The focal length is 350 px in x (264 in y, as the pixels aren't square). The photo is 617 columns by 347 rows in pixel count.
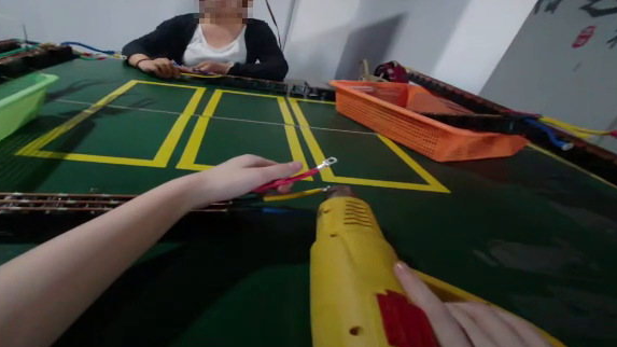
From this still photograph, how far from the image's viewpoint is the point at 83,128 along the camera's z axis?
1.691ft

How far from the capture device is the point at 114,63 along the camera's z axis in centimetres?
110.6

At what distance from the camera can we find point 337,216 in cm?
32.6

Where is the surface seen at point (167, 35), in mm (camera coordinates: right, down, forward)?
(-490, -643, 1085)

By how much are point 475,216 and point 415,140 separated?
0.25m

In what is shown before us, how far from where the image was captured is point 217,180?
30.4 cm

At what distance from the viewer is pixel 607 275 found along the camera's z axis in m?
0.44

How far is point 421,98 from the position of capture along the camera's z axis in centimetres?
96.2

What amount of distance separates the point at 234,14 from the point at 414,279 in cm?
124.0

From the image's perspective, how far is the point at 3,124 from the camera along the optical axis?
1.284ft

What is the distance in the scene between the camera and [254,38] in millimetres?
1188

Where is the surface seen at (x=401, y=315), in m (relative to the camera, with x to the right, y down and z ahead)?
(0.050, 0.105, 0.222)

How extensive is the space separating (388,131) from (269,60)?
702mm

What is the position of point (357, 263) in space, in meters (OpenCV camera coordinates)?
(0.032, 0.082, 0.262)

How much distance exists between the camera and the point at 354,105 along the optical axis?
31.60 inches
